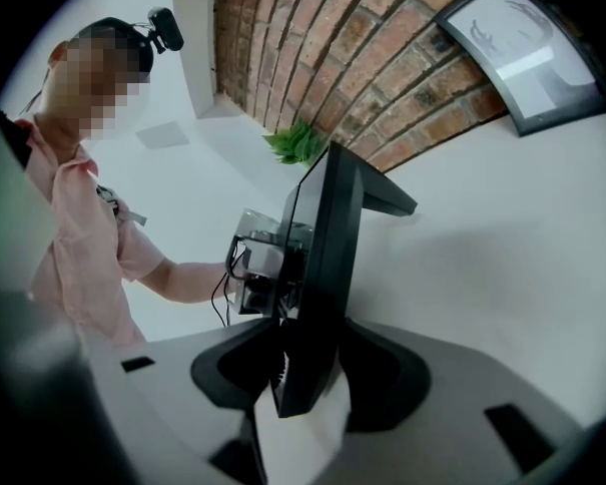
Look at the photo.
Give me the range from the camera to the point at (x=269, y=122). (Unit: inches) 18.1 inches.
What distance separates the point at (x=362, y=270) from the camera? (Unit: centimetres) That's 35.2 centimetres.
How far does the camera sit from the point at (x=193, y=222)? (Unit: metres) Maybe 0.562 metres.
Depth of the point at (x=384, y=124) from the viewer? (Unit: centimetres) About 25.3 centimetres.
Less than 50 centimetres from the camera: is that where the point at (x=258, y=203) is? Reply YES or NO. NO.
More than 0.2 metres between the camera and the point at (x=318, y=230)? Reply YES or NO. NO.
